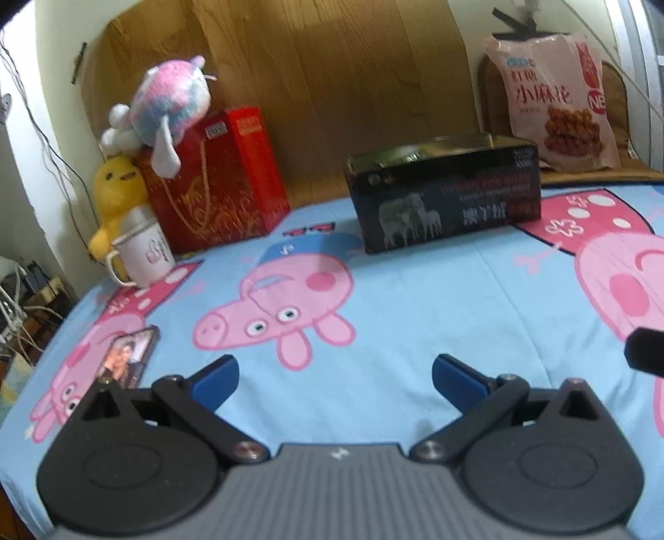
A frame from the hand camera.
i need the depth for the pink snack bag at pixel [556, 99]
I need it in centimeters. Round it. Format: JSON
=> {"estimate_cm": 32}
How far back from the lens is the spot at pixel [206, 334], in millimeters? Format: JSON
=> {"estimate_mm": 263}
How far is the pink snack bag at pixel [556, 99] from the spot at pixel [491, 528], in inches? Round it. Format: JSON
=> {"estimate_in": 21}
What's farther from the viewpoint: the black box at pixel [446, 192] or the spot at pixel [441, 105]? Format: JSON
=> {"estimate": "spot at pixel [441, 105]"}
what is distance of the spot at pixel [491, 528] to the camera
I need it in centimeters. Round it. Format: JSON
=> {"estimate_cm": 3}
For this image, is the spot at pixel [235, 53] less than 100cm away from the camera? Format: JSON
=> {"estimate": true}
